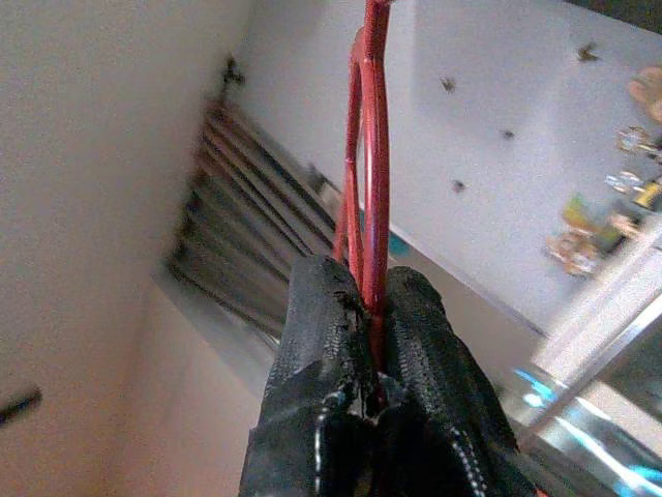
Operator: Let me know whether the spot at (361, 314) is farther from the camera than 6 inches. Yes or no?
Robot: no
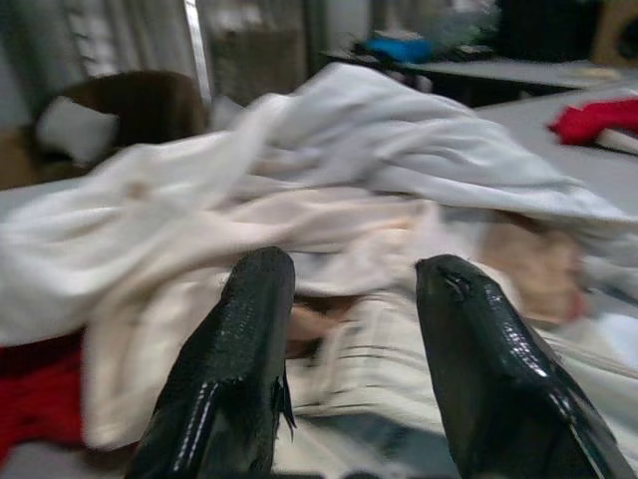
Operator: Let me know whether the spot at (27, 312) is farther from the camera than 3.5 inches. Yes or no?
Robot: yes
